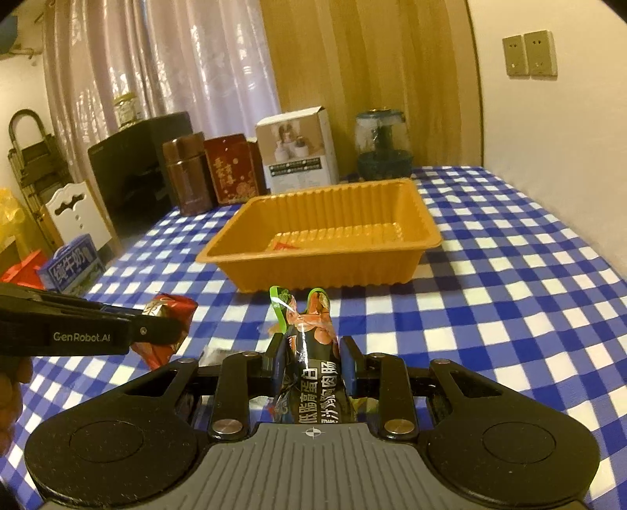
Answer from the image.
Q1. Which is nearer to us in this shot, pixel (419, 376) or the dark sausage pack at pixel (314, 353)? Tell me briefly.
A1. Pixel (419, 376), it seems.

Q2. Depth difference? pixel (516, 141) vs. pixel (505, 350). Tell me briefly.
A2. By about 257 millimeters.

Q3. Which one is more in the foreground, pixel (471, 203) or pixel (165, 244)? Tell me briefly.
A3. That's pixel (471, 203).

Q4. Compute the depth of pixel (179, 183) in camera coordinates. Tell me briefly.
A4. Depth: 632 millimeters.

Q5. How far is pixel (461, 147) from the dark sausage pack at pixel (314, 353)? Tell me briefly.
A5. Approximately 741 millimeters.

Q6. Pixel (461, 147) closer than 300 millimeters to the lens? True or false?
A6. False

Q7. Estimate how far pixel (179, 183) lies from pixel (165, 244) in the physical scene. Tell me briefly.
A7. I'd say 172 millimeters.

Q8. Distance from pixel (471, 203) to pixel (516, 141)? Tell me briefly.
A8. Approximately 210 millimeters.

